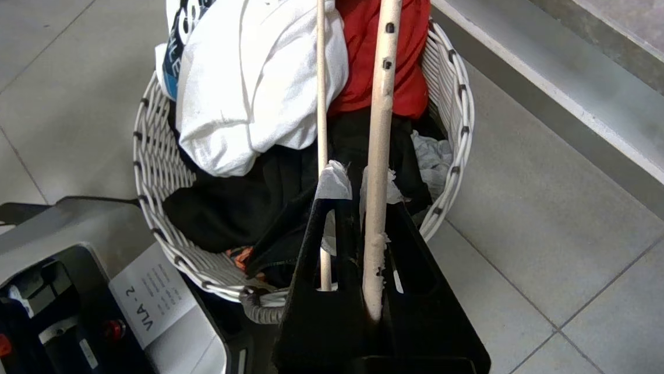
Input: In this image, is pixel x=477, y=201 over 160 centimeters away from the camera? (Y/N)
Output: N
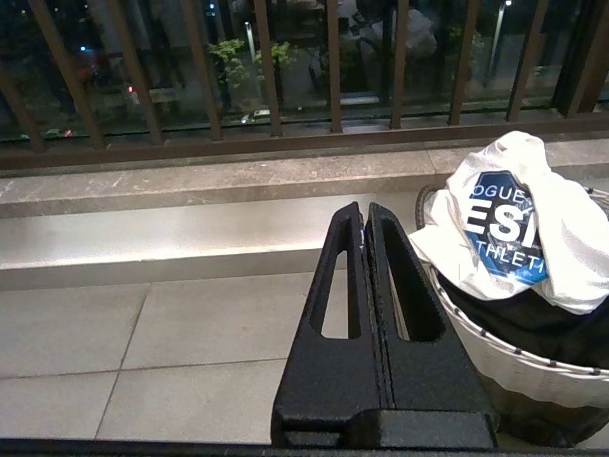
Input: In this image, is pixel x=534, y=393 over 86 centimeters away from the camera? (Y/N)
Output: N
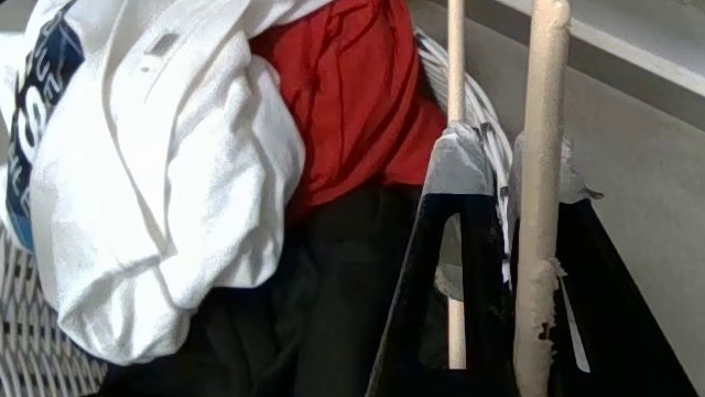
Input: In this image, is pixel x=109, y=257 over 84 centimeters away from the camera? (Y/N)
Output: N
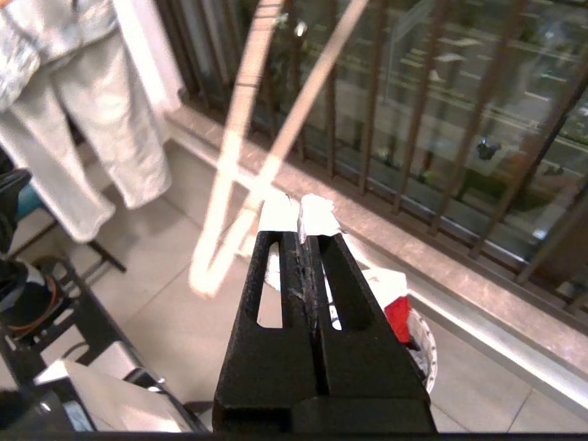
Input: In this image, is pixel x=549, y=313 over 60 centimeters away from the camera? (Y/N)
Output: Y
